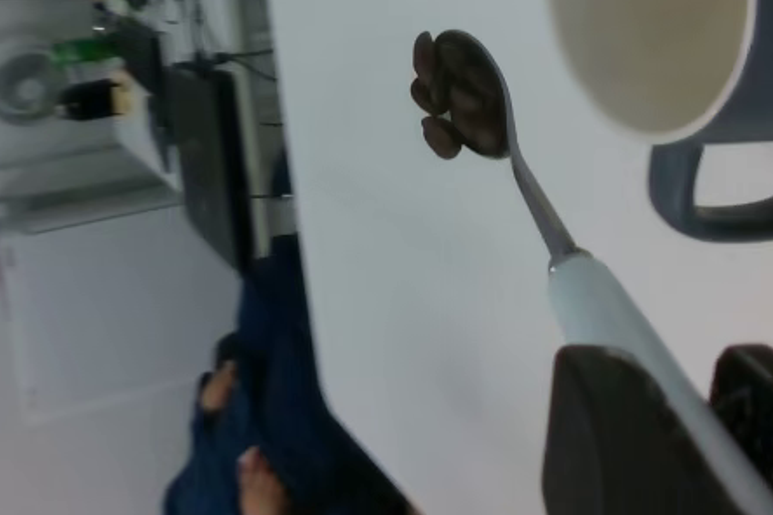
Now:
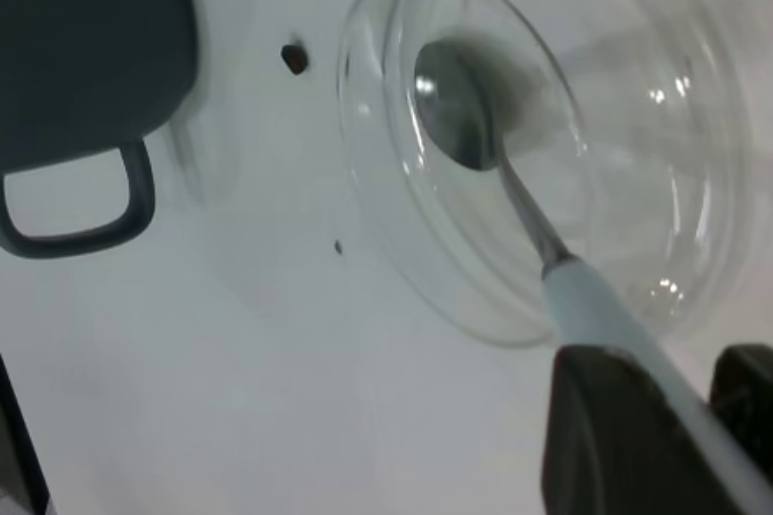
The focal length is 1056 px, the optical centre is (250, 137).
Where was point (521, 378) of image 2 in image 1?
out of view
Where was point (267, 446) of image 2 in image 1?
out of view
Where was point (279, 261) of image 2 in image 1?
out of view
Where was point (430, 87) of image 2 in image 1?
out of view
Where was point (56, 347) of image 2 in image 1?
[410, 186]
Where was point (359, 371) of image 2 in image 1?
out of view
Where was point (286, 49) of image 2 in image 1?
out of view
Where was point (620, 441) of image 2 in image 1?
on the gripper
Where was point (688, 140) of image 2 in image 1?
out of view
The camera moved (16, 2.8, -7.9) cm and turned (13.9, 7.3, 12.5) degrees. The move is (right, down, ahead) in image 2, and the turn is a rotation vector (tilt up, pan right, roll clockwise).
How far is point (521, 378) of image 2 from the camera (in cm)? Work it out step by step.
Match in image 1: out of view, so can't triangulate
Depth by eye ≈ 24.0 cm
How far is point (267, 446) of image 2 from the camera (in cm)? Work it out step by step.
Match in image 1: out of view, so can't triangulate
Depth by eye ≈ 39.1 cm
